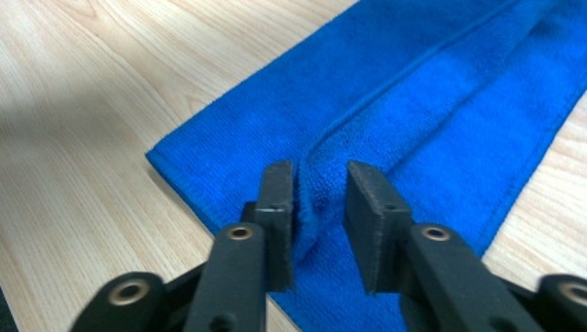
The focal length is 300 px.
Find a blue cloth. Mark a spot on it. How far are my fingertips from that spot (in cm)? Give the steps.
Where the fingertips would meet: pixel (316, 183), depth ≈ 11.2 cm
Blue cloth: pixel (431, 87), depth ≈ 17.7 cm
Forward = object depth - fingertip depth = 17.7 - 11.2 = 6.5 cm
Right of the fingertips ≈ 7.3 cm
Down from the fingertips ≈ -5.3 cm
Distance = sqrt(forward^2 + right^2 + down^2) = sqrt(6.5^2 + 7.3^2 + (-5.3)^2) = 11.1 cm
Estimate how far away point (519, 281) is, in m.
0.13
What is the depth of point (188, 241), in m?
0.14
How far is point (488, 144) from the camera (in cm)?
16.0
